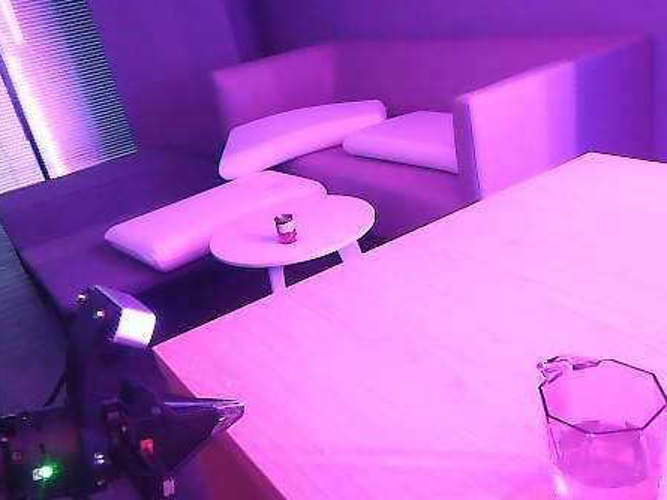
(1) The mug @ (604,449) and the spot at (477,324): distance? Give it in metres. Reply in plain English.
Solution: About 0.332 metres, straight-line.
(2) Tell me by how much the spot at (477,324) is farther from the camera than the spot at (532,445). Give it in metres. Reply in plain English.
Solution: Depth difference is 0.186 metres.
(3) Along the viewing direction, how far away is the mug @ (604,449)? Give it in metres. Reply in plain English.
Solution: About 0.403 metres from the camera.
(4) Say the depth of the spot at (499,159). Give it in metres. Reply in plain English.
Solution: Approximately 1.922 metres.
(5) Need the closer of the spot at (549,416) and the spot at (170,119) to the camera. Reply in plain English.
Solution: The spot at (549,416) is in front.
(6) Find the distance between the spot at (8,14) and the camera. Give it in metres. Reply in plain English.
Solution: It's 3.491 metres away.
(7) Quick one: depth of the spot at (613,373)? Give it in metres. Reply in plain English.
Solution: The spot at (613,373) sits about 0.451 metres away.
